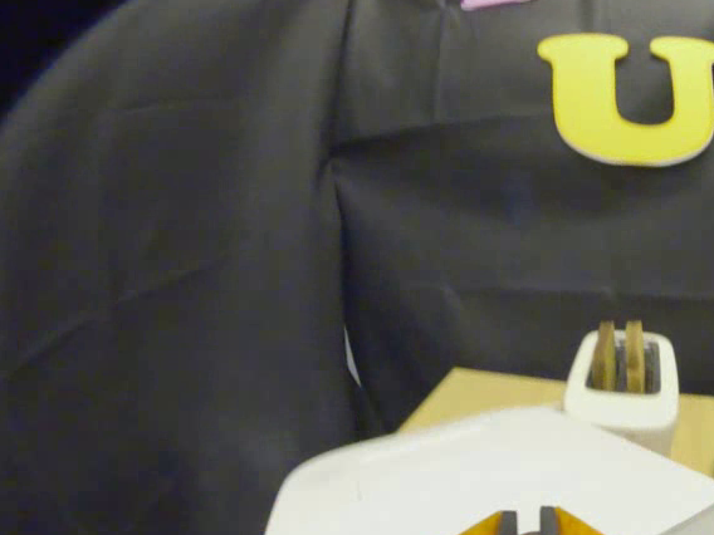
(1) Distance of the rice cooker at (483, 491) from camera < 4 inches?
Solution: no
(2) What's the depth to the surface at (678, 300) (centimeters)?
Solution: about 54.8 centimeters
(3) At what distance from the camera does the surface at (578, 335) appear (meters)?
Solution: about 0.680 meters
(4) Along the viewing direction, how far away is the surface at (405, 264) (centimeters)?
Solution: about 90.5 centimeters
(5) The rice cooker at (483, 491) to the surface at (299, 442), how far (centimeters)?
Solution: about 81.9 centimeters
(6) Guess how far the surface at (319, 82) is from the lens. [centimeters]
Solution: about 93.3 centimeters
